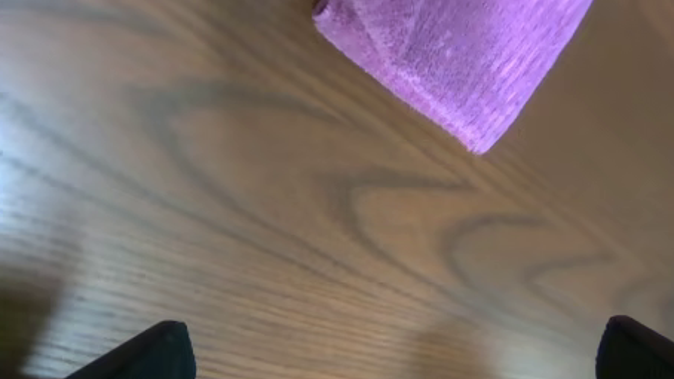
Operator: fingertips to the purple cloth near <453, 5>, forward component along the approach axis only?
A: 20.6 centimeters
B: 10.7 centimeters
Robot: A
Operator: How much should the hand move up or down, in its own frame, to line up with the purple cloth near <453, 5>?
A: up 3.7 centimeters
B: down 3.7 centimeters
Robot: A
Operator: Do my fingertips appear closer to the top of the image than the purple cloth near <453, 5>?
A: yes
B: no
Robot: B
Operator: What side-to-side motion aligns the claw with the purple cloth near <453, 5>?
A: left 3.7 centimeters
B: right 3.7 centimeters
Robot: B
